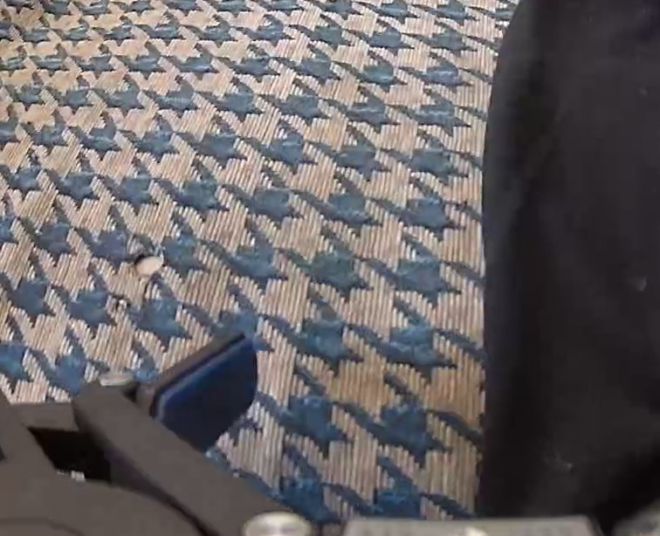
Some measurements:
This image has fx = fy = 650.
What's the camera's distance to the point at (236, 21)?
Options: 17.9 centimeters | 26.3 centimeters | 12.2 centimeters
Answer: 26.3 centimeters
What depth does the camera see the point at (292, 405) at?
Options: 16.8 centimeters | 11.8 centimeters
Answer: 16.8 centimeters
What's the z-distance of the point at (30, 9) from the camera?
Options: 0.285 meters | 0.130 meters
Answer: 0.285 meters
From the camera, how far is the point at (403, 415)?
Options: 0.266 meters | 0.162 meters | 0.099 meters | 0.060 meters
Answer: 0.162 meters
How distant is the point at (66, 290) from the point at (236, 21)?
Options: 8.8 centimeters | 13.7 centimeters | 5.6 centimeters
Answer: 13.7 centimeters
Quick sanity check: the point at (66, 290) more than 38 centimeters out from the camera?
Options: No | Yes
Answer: No
